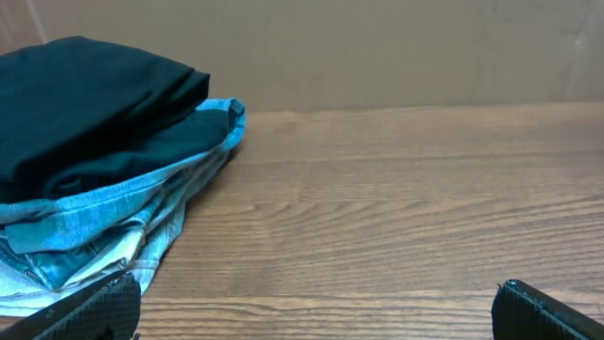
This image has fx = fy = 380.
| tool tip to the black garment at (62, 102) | 29.9 cm |
